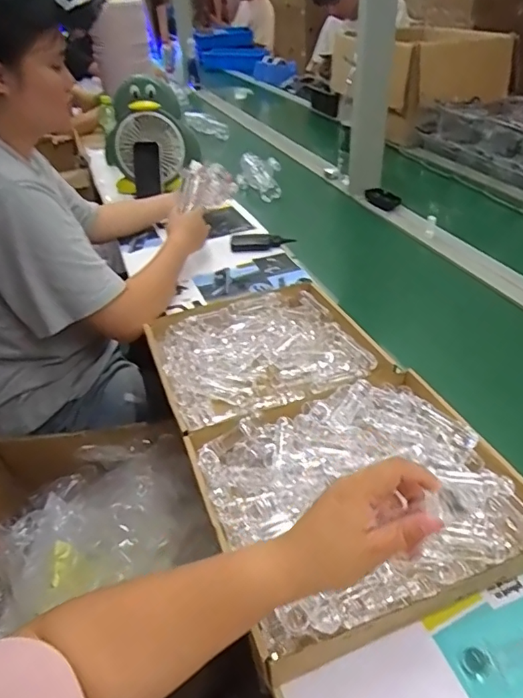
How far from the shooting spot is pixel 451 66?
166.7 centimetres

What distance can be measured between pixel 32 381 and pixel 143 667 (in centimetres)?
68.6

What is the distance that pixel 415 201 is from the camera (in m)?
1.685

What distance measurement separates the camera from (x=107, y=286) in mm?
819

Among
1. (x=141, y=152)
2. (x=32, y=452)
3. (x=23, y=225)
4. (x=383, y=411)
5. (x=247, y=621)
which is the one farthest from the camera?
(x=141, y=152)

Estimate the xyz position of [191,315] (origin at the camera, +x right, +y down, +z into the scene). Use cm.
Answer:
(-11.6, -5.6, 84.4)

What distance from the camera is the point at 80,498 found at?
0.845m

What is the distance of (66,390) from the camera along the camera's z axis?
963 millimetres

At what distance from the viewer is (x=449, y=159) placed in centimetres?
155.4

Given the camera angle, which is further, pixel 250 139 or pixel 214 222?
pixel 250 139

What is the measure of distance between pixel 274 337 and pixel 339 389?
184 millimetres

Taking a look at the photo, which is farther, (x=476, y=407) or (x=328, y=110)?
(x=328, y=110)

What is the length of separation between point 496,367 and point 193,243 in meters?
0.659

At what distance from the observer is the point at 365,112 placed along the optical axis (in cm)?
129.9

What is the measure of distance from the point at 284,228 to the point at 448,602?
1.220 meters

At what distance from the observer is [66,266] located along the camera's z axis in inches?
31.63

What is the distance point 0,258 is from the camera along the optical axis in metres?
0.805

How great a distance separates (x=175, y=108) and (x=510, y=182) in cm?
92.1

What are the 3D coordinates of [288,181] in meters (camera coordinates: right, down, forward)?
(0.081, -0.496, 1.505)

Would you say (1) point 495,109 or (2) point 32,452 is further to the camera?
(1) point 495,109

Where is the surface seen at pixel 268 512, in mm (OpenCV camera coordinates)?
(8, 168, 521)

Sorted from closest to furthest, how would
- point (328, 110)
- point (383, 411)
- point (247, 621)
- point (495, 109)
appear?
1. point (247, 621)
2. point (383, 411)
3. point (495, 109)
4. point (328, 110)

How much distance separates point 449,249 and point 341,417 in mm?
711
